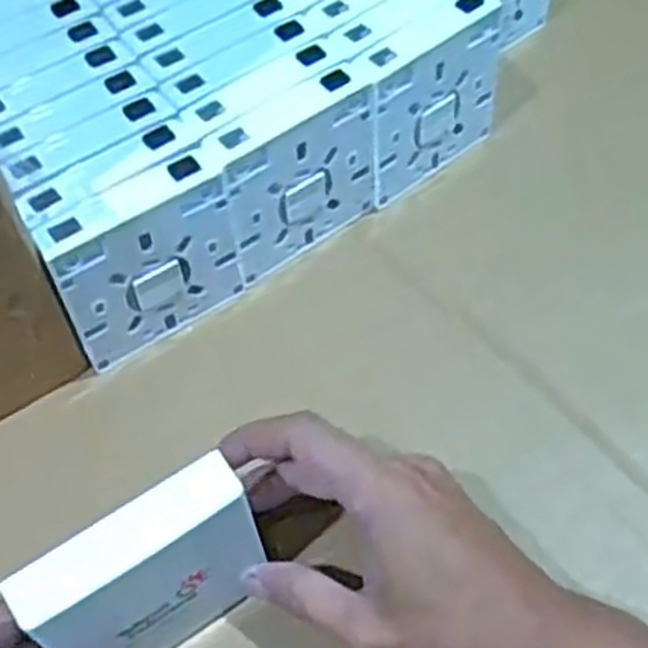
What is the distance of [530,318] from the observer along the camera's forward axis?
47.2cm

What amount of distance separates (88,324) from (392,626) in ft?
0.667

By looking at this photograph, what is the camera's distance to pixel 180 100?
44.4 cm

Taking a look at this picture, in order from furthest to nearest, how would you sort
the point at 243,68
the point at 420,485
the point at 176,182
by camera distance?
the point at 243,68
the point at 176,182
the point at 420,485

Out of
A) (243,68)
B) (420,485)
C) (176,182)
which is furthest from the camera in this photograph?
(243,68)

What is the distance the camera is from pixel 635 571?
391 mm

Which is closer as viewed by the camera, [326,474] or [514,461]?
[326,474]

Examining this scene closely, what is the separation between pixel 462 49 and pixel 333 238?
0.379 ft

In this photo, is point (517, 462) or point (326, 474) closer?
point (326, 474)

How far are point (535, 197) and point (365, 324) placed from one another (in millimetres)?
126

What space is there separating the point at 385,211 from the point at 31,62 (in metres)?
0.192

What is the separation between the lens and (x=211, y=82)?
1.475 feet

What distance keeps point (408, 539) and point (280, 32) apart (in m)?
0.267

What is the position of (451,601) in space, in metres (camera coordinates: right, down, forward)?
(0.045, 0.097, 0.316)

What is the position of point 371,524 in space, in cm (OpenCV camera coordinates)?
(1.7, 7.2, 32.8)

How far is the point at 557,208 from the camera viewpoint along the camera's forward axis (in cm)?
51.6

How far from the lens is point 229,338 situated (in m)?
0.470

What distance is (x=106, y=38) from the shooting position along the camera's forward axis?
0.470 m

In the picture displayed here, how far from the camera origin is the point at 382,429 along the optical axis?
0.438m

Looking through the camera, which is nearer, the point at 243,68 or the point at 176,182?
the point at 176,182

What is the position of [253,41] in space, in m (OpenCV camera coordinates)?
(-0.034, -0.136, 0.466)

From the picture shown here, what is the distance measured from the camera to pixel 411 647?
0.318m

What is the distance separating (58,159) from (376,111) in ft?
0.496
